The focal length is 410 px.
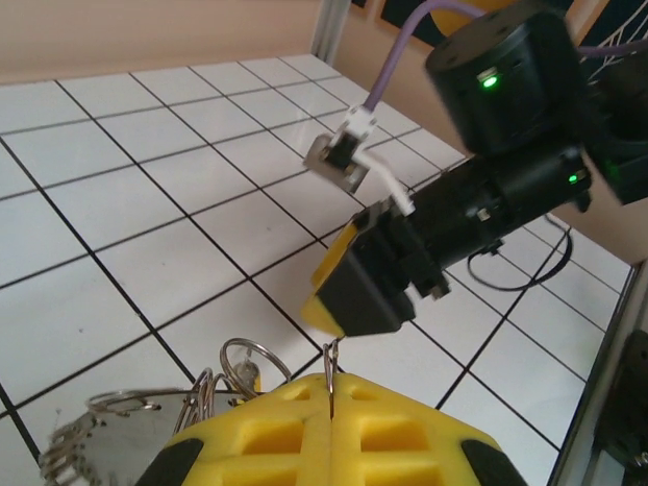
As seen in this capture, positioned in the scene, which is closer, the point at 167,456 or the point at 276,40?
the point at 167,456

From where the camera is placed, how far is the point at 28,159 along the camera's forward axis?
0.423 meters

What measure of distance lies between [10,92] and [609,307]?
79.0 cm

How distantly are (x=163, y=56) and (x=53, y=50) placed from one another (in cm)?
15.8

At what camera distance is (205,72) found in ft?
2.195

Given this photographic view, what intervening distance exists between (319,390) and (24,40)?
633mm

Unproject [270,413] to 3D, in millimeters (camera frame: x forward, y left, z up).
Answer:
(72, 9, -30)

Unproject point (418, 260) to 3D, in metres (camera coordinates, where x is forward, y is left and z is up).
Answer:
(0.248, -0.057, -0.010)

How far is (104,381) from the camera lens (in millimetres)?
290

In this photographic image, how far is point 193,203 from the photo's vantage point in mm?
445

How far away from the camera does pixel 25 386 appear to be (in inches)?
10.79

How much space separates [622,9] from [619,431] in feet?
1.817

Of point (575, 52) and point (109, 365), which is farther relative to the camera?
point (109, 365)

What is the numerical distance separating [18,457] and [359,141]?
28.2 centimetres

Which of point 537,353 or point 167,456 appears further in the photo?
point 537,353

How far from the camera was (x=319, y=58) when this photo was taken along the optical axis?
855mm

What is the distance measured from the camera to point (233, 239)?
42.5cm

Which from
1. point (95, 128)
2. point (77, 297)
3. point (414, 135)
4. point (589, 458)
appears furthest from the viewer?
point (414, 135)

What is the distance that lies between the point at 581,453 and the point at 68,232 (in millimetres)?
499

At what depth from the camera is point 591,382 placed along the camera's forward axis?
16.56 inches

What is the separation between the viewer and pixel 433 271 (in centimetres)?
25.0

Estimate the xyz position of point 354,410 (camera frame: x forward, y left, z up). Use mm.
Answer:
(73, -5, -30)

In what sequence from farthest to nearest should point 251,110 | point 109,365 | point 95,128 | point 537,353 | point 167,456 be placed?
1. point 251,110
2. point 95,128
3. point 537,353
4. point 109,365
5. point 167,456
